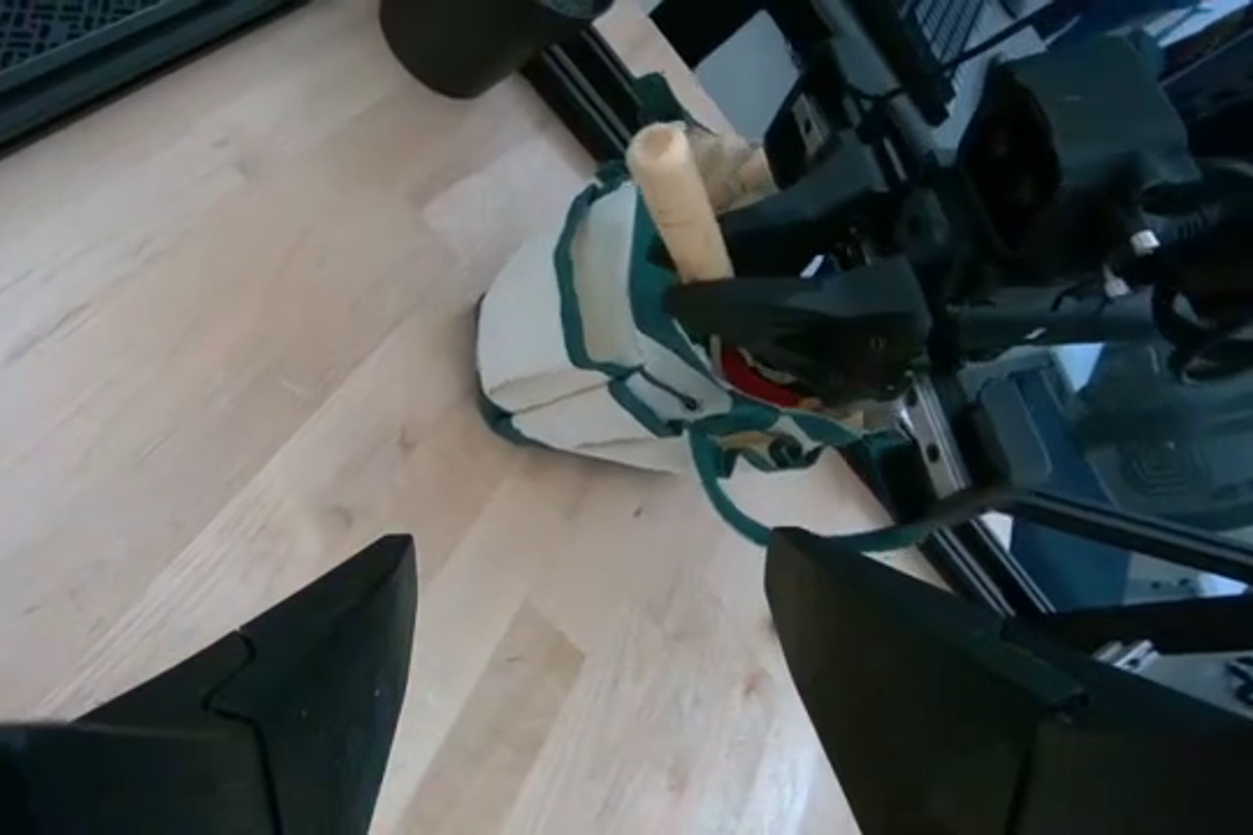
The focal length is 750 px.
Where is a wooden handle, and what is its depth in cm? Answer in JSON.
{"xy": [660, 154], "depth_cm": 20.2}
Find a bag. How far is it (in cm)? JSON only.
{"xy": [602, 386], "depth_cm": 33.4}
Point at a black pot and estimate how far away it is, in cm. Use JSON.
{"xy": [462, 42], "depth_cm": 41.0}
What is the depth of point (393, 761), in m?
0.319
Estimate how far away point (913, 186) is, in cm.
25.3
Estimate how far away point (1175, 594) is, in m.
0.561
